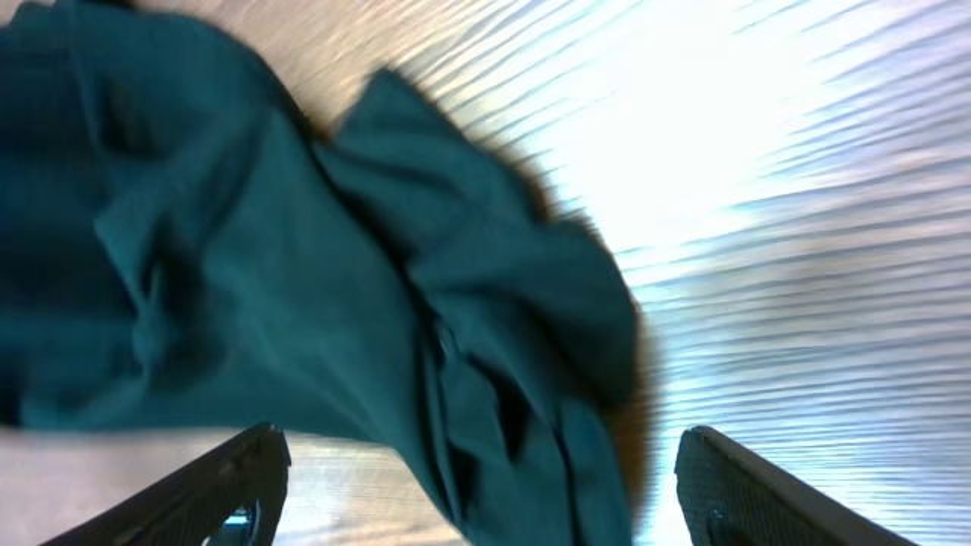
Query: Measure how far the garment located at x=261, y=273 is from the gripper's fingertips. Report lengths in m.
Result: 0.246
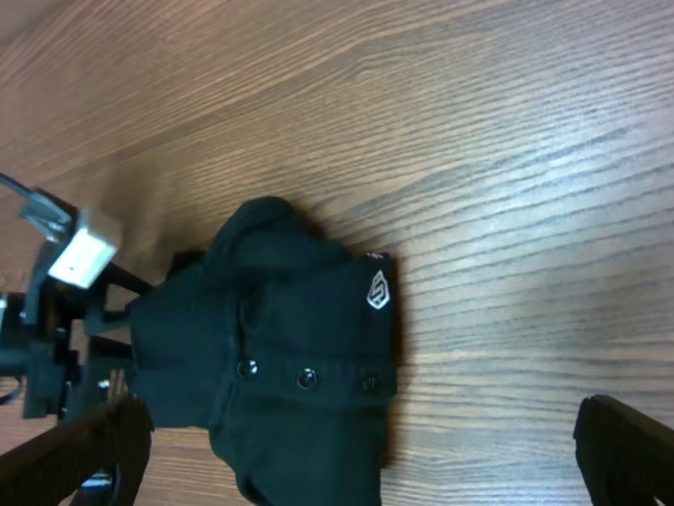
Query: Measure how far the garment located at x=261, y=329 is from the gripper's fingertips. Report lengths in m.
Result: 0.196
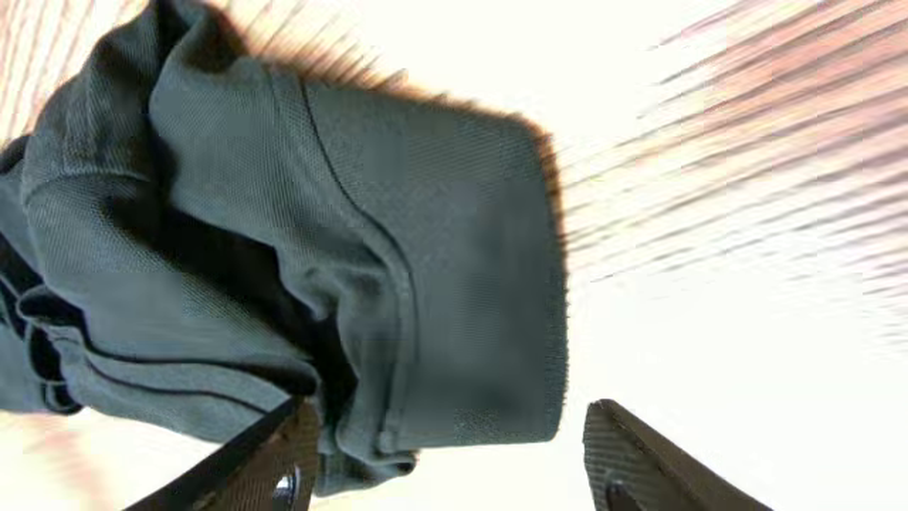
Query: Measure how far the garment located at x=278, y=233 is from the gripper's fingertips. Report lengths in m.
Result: 0.086
